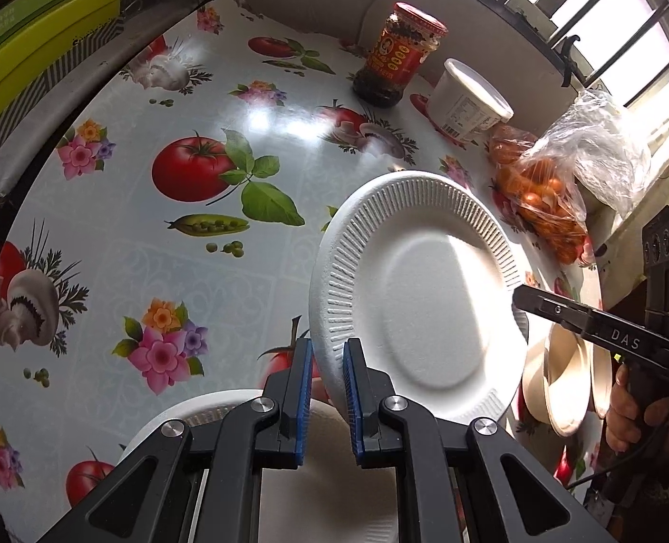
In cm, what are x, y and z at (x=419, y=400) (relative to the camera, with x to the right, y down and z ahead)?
(4.7, 7.1, 14.6)

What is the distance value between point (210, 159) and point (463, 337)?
0.742ft

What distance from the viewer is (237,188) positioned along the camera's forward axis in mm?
206

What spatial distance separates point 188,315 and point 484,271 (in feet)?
0.662

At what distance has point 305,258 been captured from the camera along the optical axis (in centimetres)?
20.6

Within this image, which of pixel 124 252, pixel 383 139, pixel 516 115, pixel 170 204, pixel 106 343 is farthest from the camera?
pixel 516 115

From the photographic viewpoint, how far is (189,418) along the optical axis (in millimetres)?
114

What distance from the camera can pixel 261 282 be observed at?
0.187 m

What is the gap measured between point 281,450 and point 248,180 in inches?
7.66

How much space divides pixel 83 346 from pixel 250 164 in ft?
0.603

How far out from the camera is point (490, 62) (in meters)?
0.397

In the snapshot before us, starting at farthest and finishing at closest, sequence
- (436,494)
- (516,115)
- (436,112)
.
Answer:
(516,115)
(436,112)
(436,494)

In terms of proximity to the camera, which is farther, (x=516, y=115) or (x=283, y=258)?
(x=516, y=115)

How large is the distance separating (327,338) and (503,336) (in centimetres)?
13.6

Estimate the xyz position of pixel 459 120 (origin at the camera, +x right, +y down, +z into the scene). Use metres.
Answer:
(0.169, -0.203, 0.329)

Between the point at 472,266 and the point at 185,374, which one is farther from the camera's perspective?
the point at 472,266

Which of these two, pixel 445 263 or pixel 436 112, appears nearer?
pixel 445 263

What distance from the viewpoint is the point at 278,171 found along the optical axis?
226mm

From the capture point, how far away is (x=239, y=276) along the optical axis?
18.3 cm

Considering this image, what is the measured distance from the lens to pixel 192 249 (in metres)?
0.177

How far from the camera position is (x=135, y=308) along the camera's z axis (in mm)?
150

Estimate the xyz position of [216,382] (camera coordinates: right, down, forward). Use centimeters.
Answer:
(-7.0, 6.6, 15.4)

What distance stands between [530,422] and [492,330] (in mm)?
169
